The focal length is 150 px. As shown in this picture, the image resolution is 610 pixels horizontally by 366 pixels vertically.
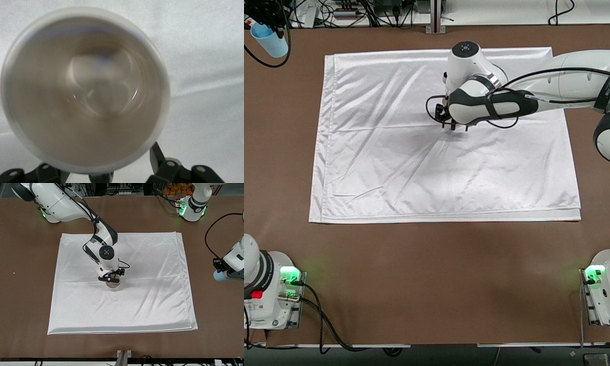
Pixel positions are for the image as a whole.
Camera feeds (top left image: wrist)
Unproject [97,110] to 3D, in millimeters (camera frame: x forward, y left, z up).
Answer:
(170, 30, -21)

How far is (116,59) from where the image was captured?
0.16 metres

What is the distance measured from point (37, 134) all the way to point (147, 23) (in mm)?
143

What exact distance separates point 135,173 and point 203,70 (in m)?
0.15

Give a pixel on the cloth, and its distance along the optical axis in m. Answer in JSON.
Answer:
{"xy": [205, 57], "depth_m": 0.160}

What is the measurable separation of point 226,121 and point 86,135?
160mm

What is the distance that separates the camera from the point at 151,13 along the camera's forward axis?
0.508 feet

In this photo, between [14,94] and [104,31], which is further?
[104,31]

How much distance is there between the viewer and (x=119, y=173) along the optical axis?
0.19 m

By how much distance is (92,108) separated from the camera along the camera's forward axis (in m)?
0.17

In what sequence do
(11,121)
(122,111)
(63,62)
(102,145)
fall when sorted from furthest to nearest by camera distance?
1. (122,111)
2. (63,62)
3. (102,145)
4. (11,121)

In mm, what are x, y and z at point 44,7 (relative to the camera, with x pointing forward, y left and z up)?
(156, 84, 91)

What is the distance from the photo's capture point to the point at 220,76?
0.16 m

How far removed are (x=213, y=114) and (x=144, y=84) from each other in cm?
9.0

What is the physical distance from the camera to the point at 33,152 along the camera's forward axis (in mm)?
89

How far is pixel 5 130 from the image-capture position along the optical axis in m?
0.18

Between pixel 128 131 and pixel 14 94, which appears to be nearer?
pixel 14 94

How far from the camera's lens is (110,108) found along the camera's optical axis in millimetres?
170
